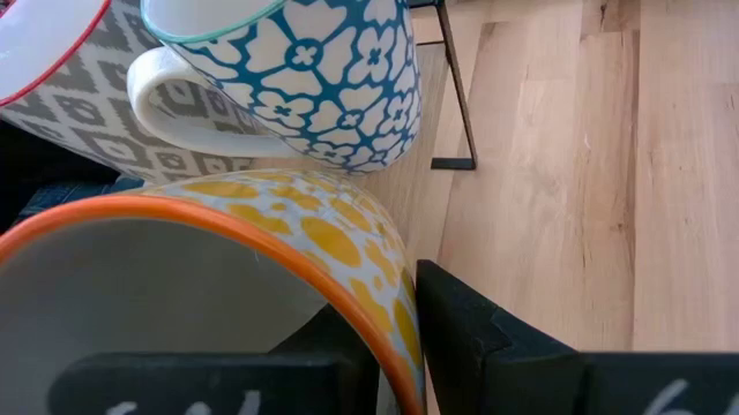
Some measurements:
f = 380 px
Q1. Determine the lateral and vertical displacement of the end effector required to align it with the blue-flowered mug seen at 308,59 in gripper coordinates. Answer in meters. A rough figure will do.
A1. 0.03 meters to the left; 0.06 meters up

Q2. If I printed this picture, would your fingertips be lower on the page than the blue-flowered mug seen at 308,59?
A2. yes

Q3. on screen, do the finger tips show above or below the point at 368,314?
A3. above

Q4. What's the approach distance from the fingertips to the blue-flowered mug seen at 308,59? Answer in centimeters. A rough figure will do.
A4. ~3 centimeters

